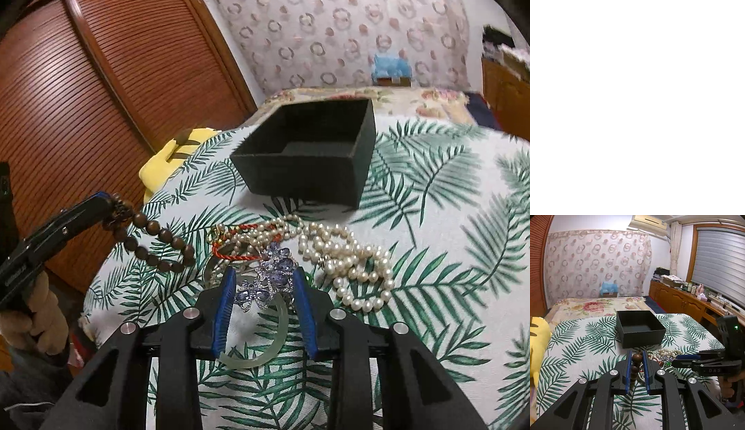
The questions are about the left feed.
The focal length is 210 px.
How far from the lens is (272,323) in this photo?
0.14 m

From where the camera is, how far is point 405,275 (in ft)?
0.41

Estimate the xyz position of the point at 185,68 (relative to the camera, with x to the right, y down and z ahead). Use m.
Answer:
(-0.425, -0.792, 0.885)

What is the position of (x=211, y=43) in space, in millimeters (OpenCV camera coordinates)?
(-325, -1070, 965)

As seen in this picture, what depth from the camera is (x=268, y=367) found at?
11.9 cm

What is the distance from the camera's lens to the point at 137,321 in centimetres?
18.7

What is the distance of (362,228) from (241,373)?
15.0cm

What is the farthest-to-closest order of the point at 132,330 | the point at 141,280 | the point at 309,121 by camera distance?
1. the point at 309,121
2. the point at 141,280
3. the point at 132,330

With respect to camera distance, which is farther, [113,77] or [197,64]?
[197,64]

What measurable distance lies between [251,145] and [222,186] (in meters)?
0.08

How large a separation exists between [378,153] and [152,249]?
316 millimetres

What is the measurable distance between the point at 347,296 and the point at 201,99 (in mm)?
1205

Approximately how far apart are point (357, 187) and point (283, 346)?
0.452 feet

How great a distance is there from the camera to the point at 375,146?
227mm

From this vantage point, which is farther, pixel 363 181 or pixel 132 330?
pixel 363 181

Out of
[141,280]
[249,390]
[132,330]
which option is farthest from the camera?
[141,280]

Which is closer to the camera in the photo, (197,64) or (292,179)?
(292,179)

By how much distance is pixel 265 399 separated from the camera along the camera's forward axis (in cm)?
10.2

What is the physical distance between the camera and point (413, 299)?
11.0 cm

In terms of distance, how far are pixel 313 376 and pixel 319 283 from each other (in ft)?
0.23

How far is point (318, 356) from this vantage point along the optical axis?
0.06 metres

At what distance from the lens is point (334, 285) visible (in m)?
0.14

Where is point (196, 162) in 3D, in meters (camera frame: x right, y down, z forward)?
(-0.136, -0.106, 0.402)
